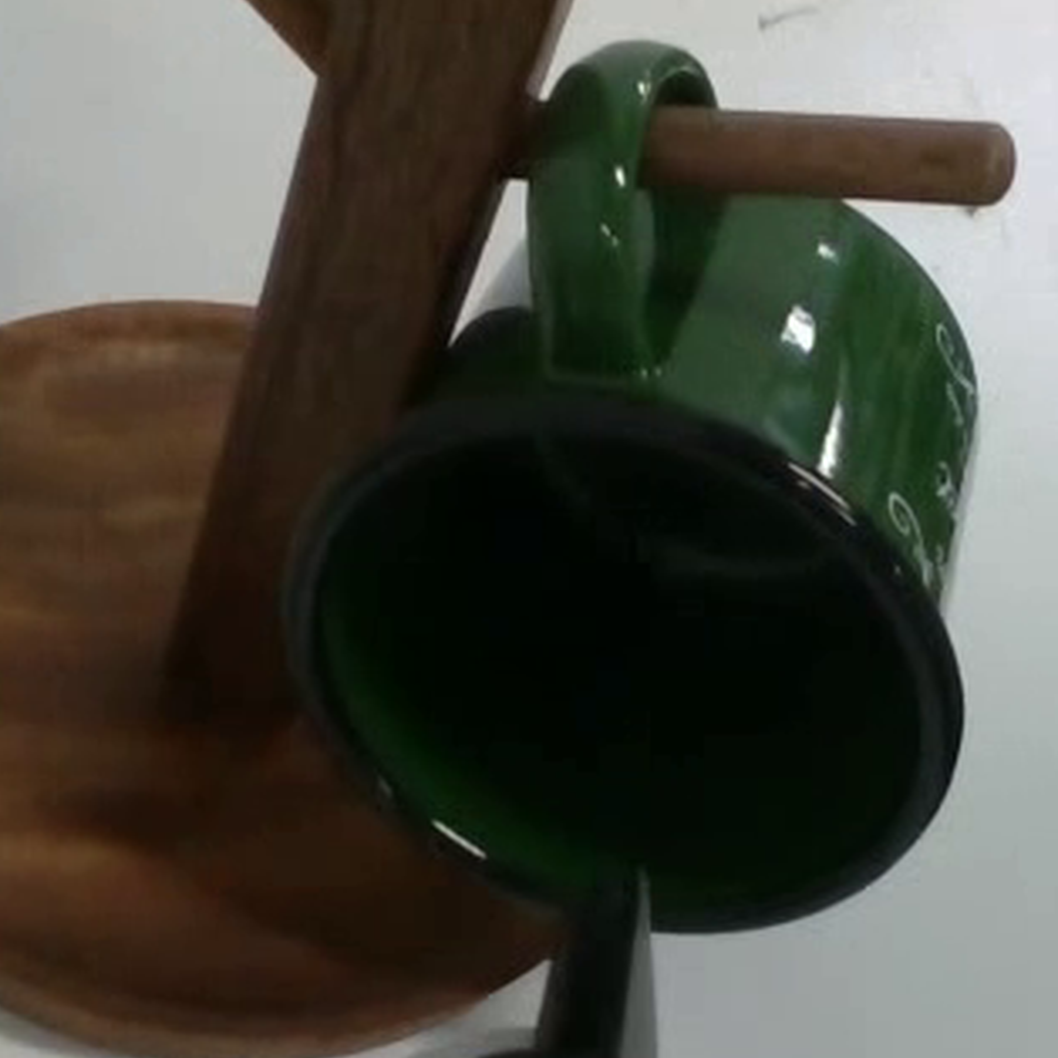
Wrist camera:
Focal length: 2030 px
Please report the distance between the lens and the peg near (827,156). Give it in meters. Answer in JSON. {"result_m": 0.249}
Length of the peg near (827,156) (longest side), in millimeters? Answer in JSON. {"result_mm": 45}
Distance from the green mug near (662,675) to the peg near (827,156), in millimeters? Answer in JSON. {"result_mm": 115}
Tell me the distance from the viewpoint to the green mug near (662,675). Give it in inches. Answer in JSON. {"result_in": 13.4}
